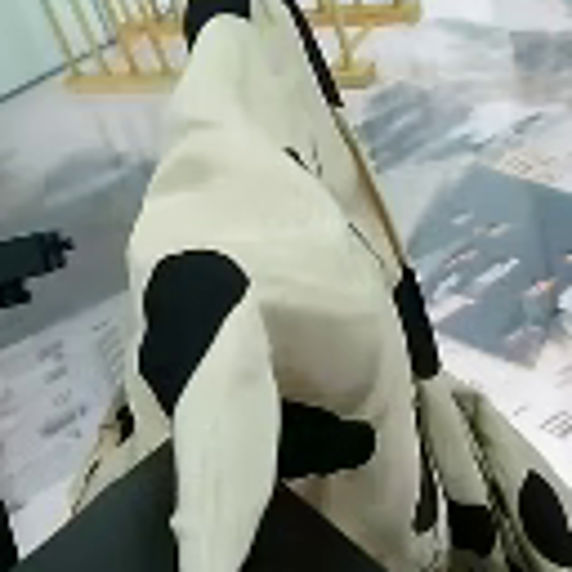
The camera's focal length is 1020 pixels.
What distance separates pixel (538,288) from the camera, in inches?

It's about 24 inches away.

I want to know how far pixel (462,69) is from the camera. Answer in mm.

Estimated at 857 millimeters.

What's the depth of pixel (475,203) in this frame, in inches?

28 inches, roughly.

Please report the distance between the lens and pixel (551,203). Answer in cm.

67 centimeters, roughly.

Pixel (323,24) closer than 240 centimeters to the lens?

Yes

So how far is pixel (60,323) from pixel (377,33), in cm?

It comes to 43 centimeters.

